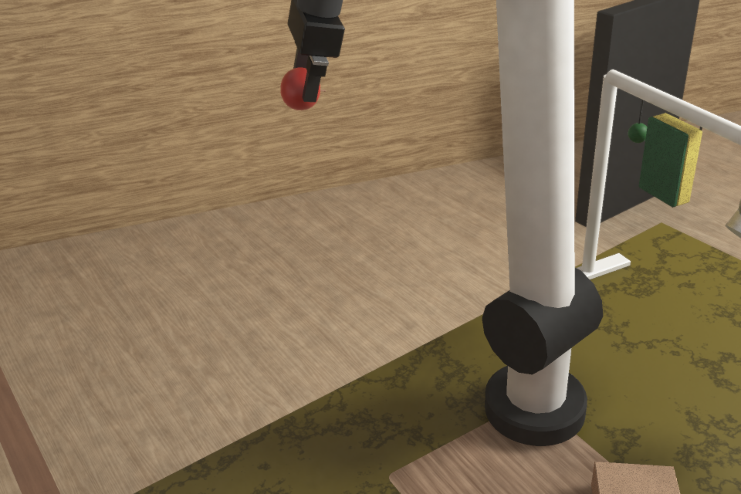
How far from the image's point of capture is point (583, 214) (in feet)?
9.47

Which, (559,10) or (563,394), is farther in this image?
(563,394)

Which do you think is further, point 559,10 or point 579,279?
point 579,279

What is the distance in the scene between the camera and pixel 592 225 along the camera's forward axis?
129.8cm

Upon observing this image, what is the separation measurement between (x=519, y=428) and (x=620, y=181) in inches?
80.25

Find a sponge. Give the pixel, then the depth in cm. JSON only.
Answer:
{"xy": [670, 159], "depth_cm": 106.6}

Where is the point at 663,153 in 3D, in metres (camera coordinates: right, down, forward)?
(0.398, -0.127, 1.075)

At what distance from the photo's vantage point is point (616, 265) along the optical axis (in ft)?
4.47

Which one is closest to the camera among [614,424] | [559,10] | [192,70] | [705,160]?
[559,10]

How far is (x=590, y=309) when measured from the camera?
984mm

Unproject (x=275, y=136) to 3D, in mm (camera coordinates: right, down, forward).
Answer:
(-367, -430, 3071)

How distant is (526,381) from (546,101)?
14.86 inches

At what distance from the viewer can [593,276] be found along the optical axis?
1.35 metres

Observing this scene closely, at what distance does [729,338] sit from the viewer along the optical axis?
1205 mm

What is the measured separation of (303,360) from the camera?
2.36 m

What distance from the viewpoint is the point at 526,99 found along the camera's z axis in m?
0.84

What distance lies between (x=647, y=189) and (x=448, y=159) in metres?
2.26

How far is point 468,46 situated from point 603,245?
0.96 meters
